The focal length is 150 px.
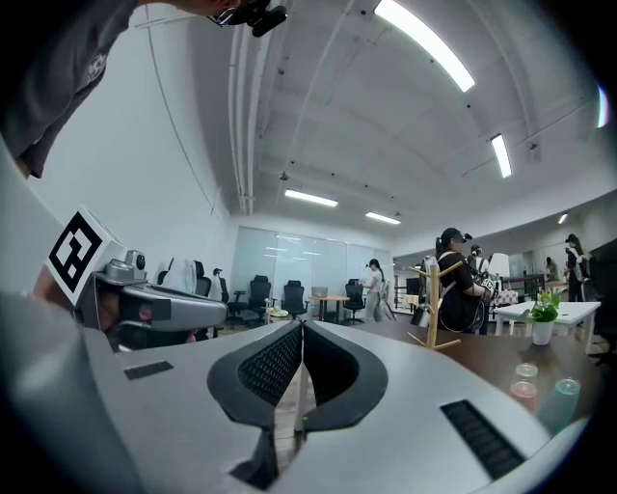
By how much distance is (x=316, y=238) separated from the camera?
4.185 m

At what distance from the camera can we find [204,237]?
213.6 cm

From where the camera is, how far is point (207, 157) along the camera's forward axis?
1654mm

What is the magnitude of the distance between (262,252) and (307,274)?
1312 mm

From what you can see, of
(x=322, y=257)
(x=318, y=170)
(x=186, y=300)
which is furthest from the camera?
(x=322, y=257)

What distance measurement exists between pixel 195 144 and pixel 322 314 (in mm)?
3771

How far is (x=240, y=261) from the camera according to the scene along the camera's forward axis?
3414mm

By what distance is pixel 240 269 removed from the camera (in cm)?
337.7

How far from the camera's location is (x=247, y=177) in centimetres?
241.0

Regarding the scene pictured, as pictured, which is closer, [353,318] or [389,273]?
[353,318]

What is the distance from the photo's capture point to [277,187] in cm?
390.6

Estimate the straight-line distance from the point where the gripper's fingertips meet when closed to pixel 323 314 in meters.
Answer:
3.505

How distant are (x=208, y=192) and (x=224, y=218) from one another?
43.90 inches

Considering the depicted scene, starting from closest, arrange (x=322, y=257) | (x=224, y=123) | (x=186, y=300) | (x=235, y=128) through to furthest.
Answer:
(x=186, y=300)
(x=235, y=128)
(x=224, y=123)
(x=322, y=257)

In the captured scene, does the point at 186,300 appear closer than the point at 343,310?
Yes

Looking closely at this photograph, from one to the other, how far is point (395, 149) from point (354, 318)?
4.107 metres

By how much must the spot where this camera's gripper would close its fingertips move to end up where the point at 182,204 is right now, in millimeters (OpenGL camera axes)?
(-1397, 548, -1226)

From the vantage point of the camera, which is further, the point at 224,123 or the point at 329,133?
the point at 329,133

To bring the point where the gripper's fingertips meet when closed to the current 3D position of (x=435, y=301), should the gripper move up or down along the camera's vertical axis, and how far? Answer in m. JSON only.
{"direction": "down", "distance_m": 0.083}

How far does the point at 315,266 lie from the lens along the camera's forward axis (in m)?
4.006

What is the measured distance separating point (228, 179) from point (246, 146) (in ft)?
4.646

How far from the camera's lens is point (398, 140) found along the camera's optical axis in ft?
7.194

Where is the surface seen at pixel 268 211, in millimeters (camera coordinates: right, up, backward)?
(-1030, 985, -3889)

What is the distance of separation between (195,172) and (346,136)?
265.6cm

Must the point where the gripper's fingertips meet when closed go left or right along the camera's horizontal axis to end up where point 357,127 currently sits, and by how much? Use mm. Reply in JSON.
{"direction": "right", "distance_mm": 951}

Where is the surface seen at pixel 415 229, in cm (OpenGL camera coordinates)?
(370.9, 61.5, -419.7)

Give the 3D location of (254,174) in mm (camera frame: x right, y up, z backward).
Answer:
(-1088, 1572, -2837)
